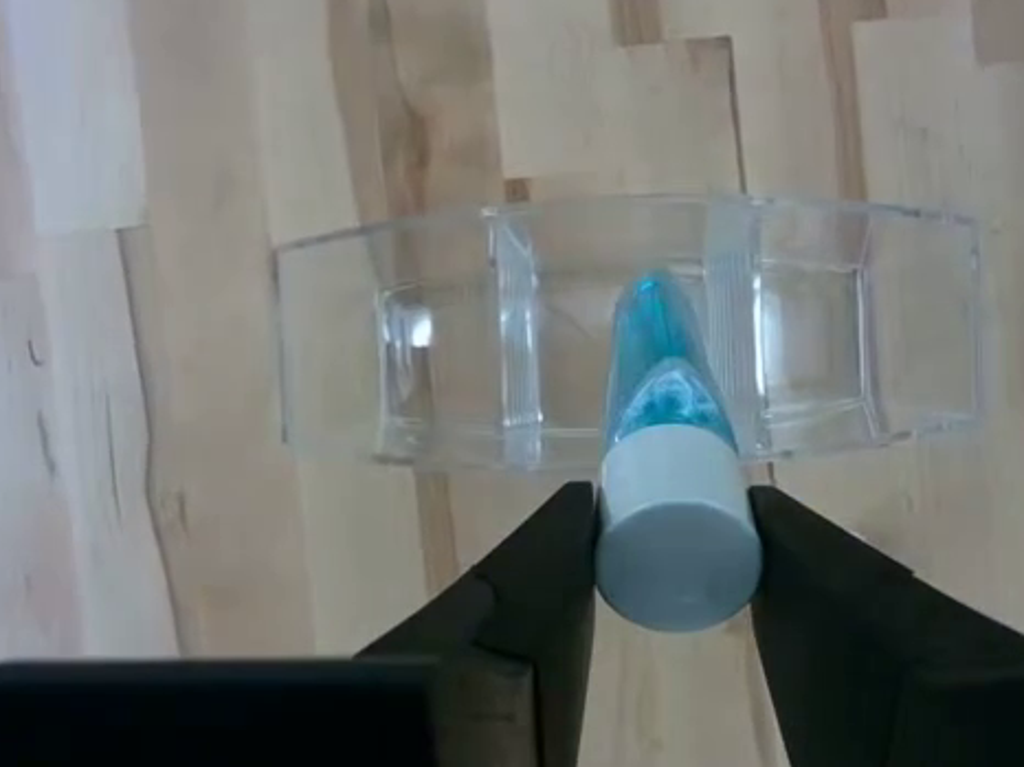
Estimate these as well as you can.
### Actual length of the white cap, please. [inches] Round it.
Around 1 inch.

